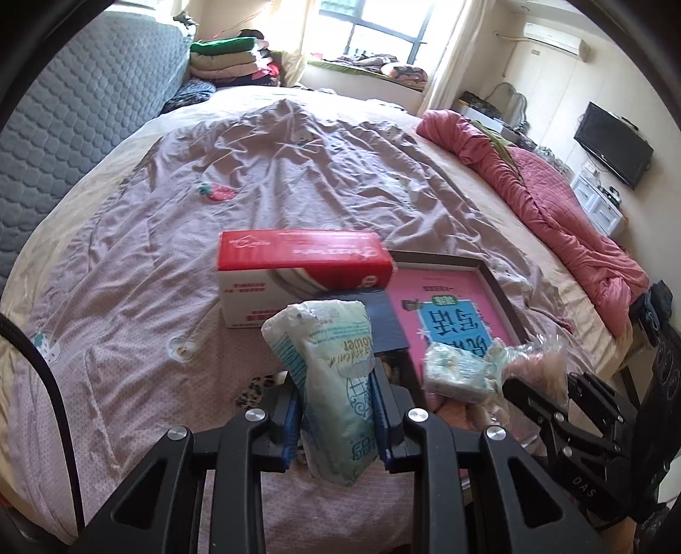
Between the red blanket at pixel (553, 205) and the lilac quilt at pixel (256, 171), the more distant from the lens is the red blanket.
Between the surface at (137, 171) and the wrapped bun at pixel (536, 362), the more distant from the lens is the surface at (137, 171).
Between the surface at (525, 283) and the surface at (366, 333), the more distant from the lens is the surface at (525, 283).
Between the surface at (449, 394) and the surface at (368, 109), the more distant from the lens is the surface at (368, 109).
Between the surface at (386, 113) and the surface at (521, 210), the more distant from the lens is the surface at (386, 113).
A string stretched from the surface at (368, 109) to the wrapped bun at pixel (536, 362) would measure 1.50 meters.
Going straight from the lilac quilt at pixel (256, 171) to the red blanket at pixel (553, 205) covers 0.99 meters.
